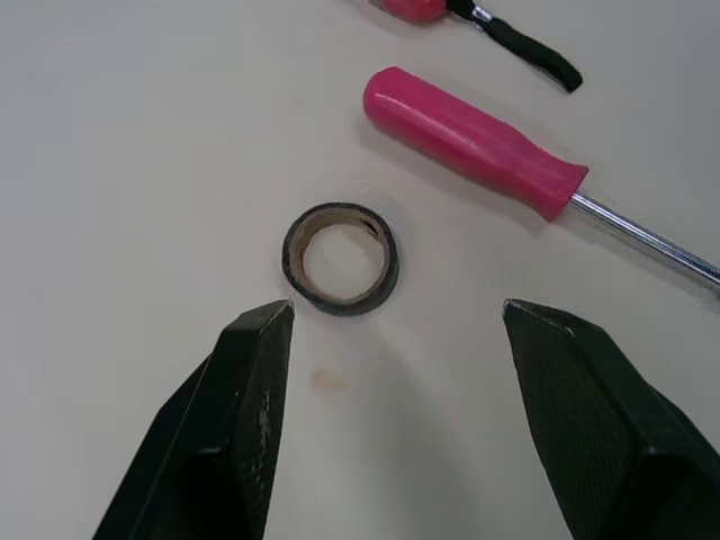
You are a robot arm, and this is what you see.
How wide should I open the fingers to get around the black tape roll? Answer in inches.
About 1.7 inches across.
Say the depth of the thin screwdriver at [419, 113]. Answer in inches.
Estimated at 6.3 inches.
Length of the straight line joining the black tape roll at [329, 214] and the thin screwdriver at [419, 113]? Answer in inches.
Around 2.0 inches.
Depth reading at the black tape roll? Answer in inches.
The camera is 6.7 inches from the black tape roll.
